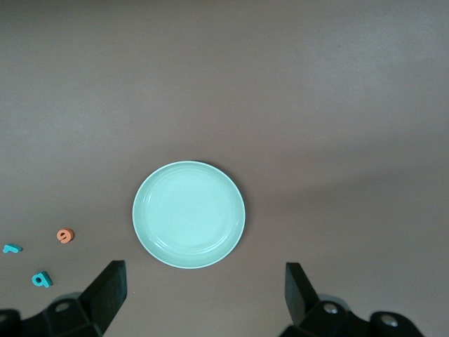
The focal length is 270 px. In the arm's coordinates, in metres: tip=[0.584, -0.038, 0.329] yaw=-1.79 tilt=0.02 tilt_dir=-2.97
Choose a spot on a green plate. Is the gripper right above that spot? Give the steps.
Green plate: pixel (189, 215)
Spot straight below the gripper: (216, 178)
Error right in the image ~ -0.050 m
Error up in the image ~ -0.069 m
Image right, in the arm's axes = (cos(yaw), sin(yaw)) = (cos(-1.79), sin(-1.79)) = (-0.217, -0.976)
Image up, in the arm's axes = (-sin(yaw), cos(yaw)) = (0.976, -0.217)
Move = error right * image right + error up * image up = -0.050 * (-0.217, -0.976) + (-0.069) * (0.976, -0.217) = (-0.056, 0.064) m
Goal = tip + move = (0.584, -0.038) + (-0.056, 0.064) = (0.528, 0.026) m
Distance to move = sqrt((-0.056)**2 + 0.064**2) = 0.085 m
Lined up (within 0.02 m)? 0.085 >= 0.02, so no
